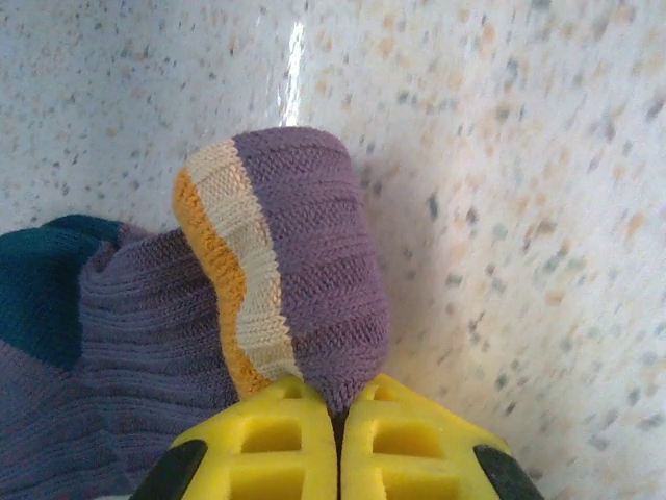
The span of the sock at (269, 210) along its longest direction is 5 cm.
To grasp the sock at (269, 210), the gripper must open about 4 cm.
